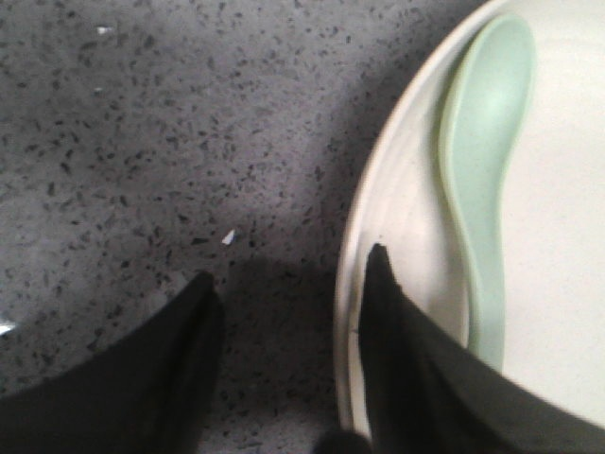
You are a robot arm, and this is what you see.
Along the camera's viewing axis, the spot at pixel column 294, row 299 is 141 mm out.
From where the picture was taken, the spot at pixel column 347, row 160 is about 150 mm away.
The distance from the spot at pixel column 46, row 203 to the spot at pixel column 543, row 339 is 171 mm.
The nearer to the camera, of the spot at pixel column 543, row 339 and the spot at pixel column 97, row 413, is the spot at pixel column 97, row 413.
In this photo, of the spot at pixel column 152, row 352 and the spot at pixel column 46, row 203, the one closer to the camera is the spot at pixel column 152, row 352.
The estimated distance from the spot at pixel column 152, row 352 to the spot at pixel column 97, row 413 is 16 mm.
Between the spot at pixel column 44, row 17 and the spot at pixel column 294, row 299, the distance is 103 mm.
